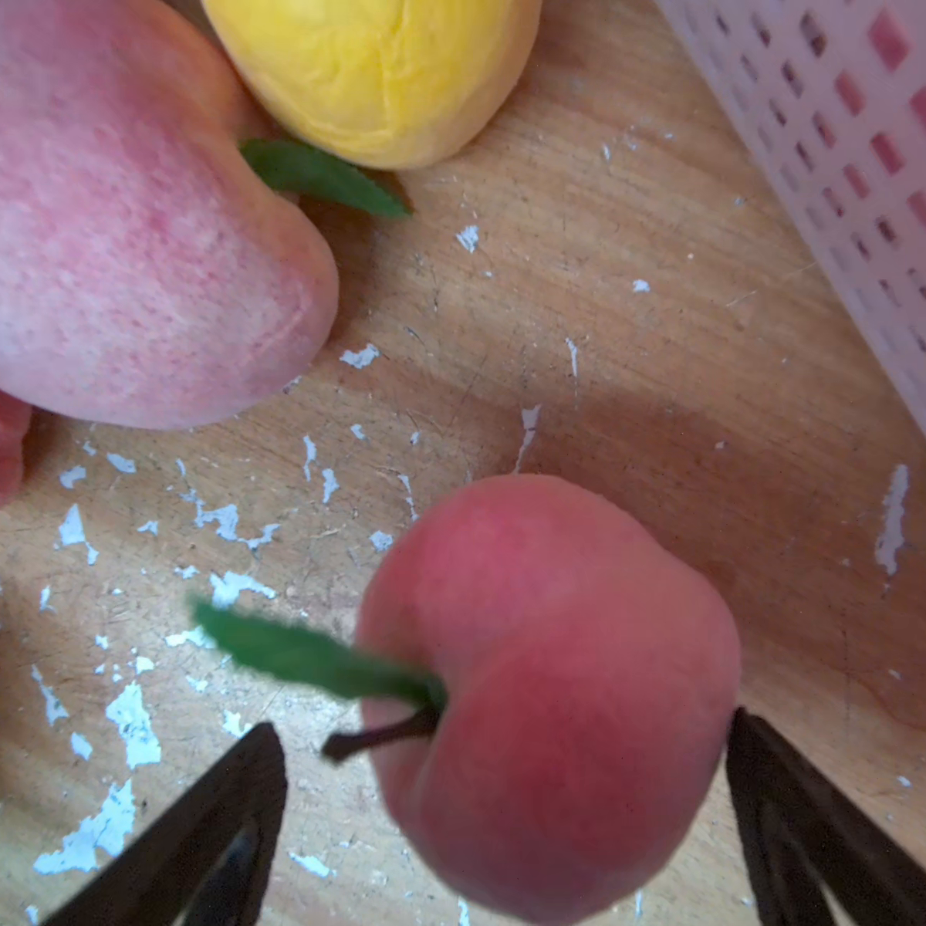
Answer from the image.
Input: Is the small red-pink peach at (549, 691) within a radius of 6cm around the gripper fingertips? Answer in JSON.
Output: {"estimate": true}
